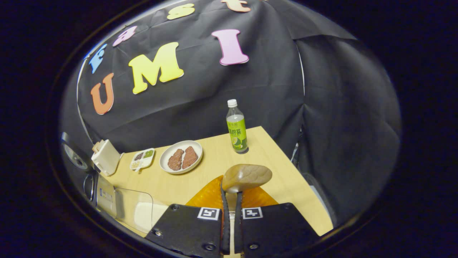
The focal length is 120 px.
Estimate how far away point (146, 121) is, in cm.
60.5
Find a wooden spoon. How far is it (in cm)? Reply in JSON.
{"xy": [246, 177], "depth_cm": 8.1}
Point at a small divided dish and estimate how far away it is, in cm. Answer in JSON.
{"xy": [142, 159], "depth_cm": 46.9}
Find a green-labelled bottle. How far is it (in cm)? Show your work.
Position in the image: (237, 127)
Edge pixels: (227, 127), (245, 124)
Size in pixels = sqrt((245 - 227)^2 + (127 - 124)^2) = 18 px
Real size: about 5.8 cm
Depth = focal length * real size / size in pixels = 120 * 5.8 / 18 = 38.7 cm
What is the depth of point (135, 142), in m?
0.639
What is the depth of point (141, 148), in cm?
67.4
